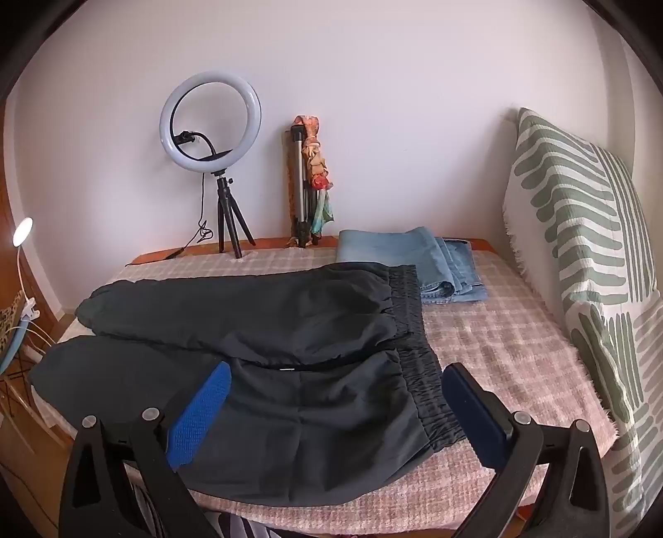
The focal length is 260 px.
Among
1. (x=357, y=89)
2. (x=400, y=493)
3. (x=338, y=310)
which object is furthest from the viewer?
(x=357, y=89)

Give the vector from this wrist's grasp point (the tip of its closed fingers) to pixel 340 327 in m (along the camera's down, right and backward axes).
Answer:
(0.023, 0.006, -0.234)

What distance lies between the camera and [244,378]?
30.9 cm

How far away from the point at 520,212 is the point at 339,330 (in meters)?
0.52

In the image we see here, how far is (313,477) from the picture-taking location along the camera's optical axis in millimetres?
201

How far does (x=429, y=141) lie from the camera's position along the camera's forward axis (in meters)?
0.53

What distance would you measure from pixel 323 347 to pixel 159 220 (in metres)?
0.70

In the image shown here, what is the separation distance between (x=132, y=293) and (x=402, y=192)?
0.73 metres

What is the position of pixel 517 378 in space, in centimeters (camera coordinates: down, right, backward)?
(13.6, 26.7, -28.7)

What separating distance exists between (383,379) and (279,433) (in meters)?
0.14

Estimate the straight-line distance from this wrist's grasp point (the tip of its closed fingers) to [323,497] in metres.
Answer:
0.18

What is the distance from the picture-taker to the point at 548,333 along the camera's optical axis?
0.35 metres

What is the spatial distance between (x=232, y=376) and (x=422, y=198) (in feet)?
1.95

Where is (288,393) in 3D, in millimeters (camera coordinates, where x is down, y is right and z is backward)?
(136, -60, -297)

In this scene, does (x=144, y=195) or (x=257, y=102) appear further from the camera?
(x=144, y=195)

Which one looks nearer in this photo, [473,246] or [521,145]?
[521,145]

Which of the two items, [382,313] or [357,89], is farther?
[357,89]

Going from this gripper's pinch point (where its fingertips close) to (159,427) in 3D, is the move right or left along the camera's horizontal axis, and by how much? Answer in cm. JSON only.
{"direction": "left", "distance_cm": 5.8}

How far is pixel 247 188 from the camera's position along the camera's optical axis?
0.61 metres

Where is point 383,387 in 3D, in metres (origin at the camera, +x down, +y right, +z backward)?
(0.125, 0.058, -0.292)

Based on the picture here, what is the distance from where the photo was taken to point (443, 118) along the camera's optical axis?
49.0cm

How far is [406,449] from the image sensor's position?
8.54 inches

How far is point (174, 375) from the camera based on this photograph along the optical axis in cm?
30.6

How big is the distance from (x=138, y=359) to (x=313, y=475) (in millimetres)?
338

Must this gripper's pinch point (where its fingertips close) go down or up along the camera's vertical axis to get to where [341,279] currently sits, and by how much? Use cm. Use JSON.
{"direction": "up", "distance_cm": 4.5}

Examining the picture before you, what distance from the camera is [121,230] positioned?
2.213 ft

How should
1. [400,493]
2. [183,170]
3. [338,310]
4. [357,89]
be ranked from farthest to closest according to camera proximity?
[183,170], [357,89], [338,310], [400,493]
